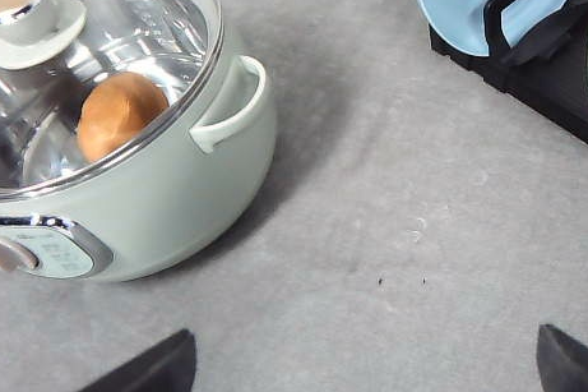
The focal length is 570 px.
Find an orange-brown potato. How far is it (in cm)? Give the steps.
Location: (124, 101)
Opposite edges: (78, 145), (150, 80)
Span in pixels = √((150 - 78)² + (145 - 80)²) = 97 px
Physical span ≈ 7.5 cm
Depth = focal length × physical span / span in pixels = 570 × 7.5 / 97 = 44.1 cm
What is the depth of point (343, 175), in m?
0.49
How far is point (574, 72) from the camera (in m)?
0.50
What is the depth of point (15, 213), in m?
0.37
